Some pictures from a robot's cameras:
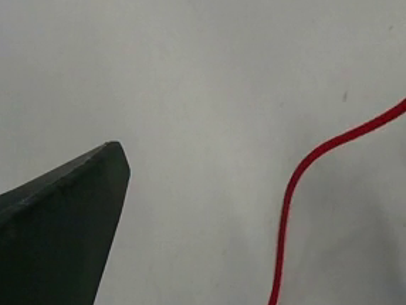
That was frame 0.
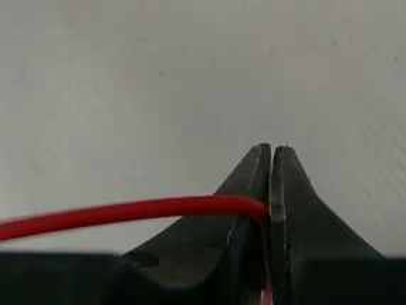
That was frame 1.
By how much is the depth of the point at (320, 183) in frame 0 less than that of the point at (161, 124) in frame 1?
7.1 cm
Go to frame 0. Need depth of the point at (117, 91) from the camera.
29.8 cm
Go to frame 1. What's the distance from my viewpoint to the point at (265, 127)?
27.3 cm
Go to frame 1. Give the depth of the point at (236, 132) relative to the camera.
27.8 cm
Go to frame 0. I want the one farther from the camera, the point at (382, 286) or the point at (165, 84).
The point at (165, 84)
